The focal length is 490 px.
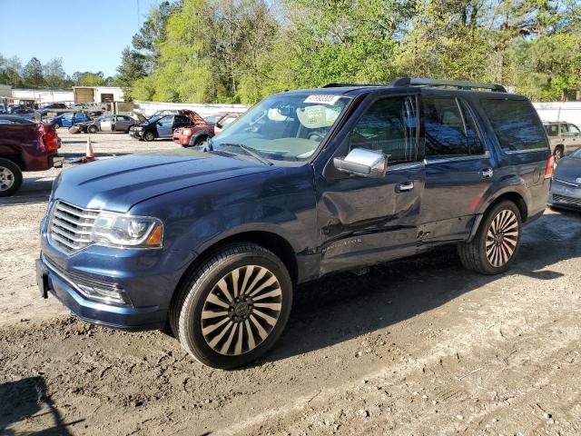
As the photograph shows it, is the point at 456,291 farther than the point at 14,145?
No

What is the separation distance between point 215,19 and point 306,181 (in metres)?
55.2

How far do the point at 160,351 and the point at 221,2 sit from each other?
54.6m

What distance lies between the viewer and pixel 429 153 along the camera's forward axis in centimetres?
439

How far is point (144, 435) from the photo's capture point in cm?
270

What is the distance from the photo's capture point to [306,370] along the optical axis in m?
3.40

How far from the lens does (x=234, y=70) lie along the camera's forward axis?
5456 cm

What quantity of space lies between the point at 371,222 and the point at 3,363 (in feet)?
9.37

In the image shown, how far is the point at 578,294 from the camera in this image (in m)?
4.91

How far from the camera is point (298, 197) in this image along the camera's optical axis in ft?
11.4

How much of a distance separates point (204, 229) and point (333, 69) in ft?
60.9

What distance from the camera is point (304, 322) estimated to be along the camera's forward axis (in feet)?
13.6

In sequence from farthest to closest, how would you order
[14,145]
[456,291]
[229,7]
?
1. [229,7]
2. [14,145]
3. [456,291]

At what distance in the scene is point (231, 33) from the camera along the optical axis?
174ft

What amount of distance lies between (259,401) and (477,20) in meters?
31.2

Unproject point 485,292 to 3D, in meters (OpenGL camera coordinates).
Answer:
(1.95, -0.74, -4.92)

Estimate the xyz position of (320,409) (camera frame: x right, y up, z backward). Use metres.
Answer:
(0.18, -1.15, -2.97)

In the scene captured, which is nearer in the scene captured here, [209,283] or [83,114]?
[209,283]

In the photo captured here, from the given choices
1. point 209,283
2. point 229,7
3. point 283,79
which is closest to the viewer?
point 209,283

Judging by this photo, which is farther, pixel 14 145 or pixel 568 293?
pixel 14 145

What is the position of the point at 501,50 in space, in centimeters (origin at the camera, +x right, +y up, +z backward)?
(1340, 1063, -3123)

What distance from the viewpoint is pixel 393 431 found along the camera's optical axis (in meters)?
2.78

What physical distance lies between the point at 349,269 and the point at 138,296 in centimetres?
174
